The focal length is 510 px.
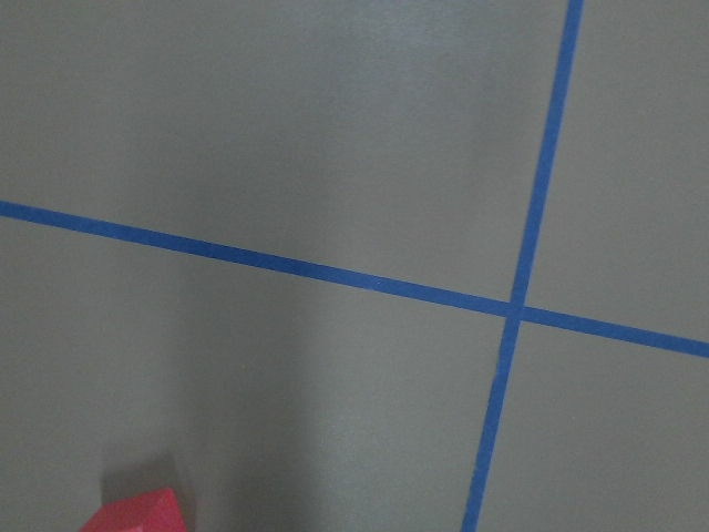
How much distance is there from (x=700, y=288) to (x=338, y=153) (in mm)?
238

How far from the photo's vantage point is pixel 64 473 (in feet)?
1.067

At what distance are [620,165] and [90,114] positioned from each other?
32.6 cm

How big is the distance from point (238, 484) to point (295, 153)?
0.212m

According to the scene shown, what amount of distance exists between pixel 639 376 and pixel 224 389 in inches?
10.17

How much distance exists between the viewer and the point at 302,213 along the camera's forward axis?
0.314 metres

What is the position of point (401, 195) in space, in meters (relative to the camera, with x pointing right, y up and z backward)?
(0.029, 0.042, -0.313)

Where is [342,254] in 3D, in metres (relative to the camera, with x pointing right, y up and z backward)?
(-0.007, 0.006, -0.315)

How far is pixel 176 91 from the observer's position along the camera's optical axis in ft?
1.021

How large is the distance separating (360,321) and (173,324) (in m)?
0.116

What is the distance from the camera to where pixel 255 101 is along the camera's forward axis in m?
0.311

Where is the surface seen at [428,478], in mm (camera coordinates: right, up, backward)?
(46, -136, -323)

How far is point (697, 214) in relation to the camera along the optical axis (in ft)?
1.026

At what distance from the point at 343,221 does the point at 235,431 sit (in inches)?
5.87

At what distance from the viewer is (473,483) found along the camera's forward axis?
32.3cm

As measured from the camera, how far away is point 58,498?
0.325 meters

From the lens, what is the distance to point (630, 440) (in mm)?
322

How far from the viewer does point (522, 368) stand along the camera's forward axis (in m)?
0.317
